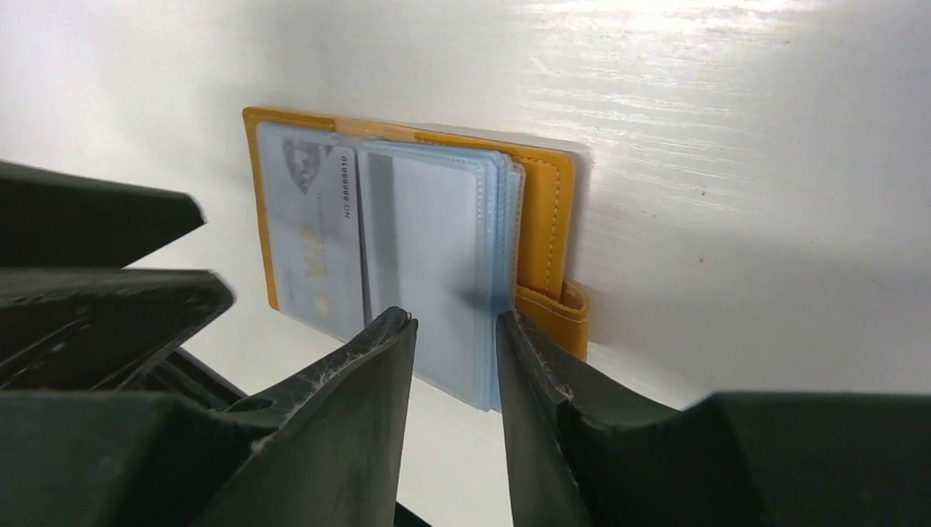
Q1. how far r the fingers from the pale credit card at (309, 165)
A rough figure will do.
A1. 9cm

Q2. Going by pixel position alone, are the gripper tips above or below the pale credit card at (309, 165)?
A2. below

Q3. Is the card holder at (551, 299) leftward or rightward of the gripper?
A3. right

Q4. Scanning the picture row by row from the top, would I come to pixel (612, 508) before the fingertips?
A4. no

